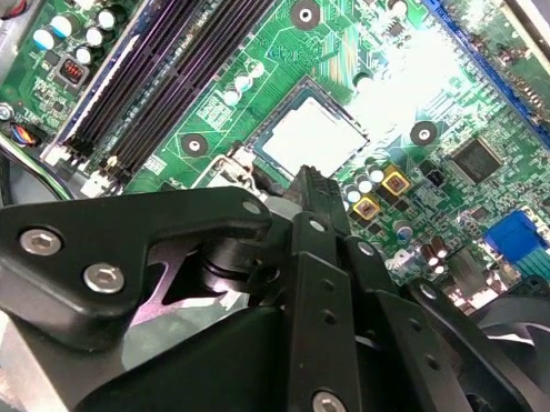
Query: Could you estimate how far the point at (241,197) is from the camera?
A. 0.205 metres
B. 0.116 metres
Result: B
Query: Tell me which of the point at (90,298) and the point at (29,200) is more distant from the lens.
A. the point at (90,298)
B. the point at (29,200)
Result: B
Query: Quick one: depth of the point at (421,66)?
A. 0.090 metres
B. 0.187 metres
Result: B
Query: Depth to the point at (477,305), please.
A. 0.376 metres
B. 0.211 metres
C. 0.669 metres
Result: B
Query: Report the depth value at the point at (5,123).
A. 0.198 metres
B. 0.112 metres
C. 0.064 metres
D. 0.350 metres
Result: A
